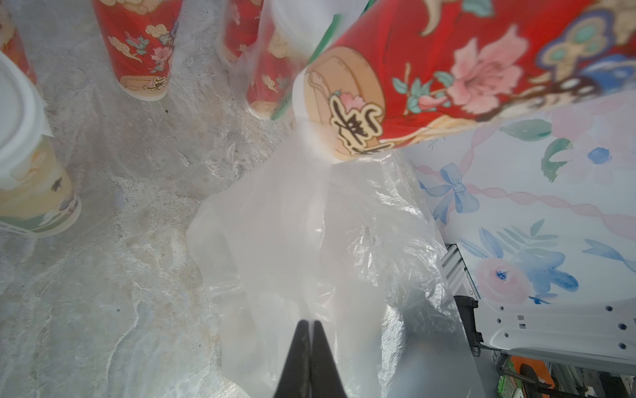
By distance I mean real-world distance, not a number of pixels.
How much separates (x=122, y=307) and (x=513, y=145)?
30.72 inches

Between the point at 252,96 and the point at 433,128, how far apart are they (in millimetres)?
339

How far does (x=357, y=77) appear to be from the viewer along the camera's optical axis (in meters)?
0.11

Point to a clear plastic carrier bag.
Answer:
[310, 234]

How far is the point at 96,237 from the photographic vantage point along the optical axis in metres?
0.25

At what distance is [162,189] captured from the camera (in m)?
0.29

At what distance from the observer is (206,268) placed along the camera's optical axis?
11.70 inches

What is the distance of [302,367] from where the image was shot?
0.223 ft

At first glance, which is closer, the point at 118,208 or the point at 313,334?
the point at 313,334

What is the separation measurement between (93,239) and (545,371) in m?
1.25

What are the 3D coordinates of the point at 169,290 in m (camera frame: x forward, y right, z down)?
(0.270, -0.174, 0.099)

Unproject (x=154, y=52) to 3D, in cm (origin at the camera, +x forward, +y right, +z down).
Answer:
(24.4, -17.5, -15.5)

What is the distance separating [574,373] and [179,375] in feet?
4.70

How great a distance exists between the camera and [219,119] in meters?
0.37

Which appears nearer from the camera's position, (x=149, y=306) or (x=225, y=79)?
(x=149, y=306)

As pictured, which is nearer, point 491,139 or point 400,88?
point 400,88

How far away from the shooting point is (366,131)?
12.2cm

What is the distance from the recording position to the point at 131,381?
23.1cm
